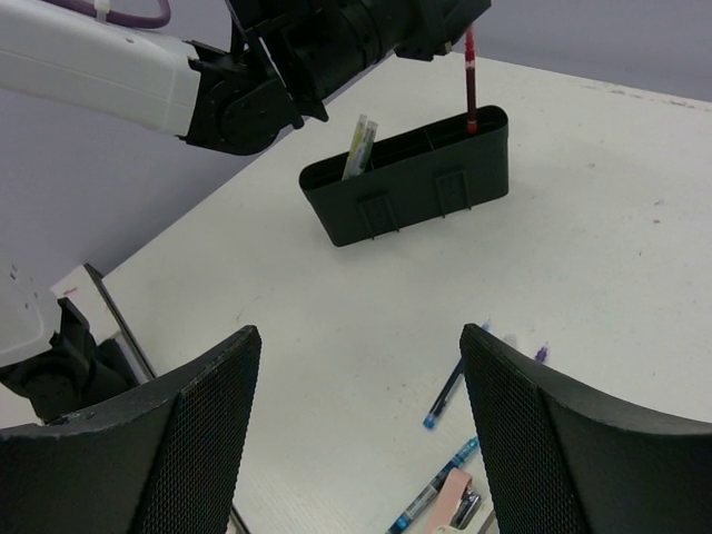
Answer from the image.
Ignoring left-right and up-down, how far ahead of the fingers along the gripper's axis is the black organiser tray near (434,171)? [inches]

12.5 in.

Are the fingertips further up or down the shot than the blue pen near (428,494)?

Up.

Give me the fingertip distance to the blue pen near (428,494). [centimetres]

26.5 cm.

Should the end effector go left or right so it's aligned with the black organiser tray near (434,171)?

Right.

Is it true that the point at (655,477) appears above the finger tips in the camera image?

No.

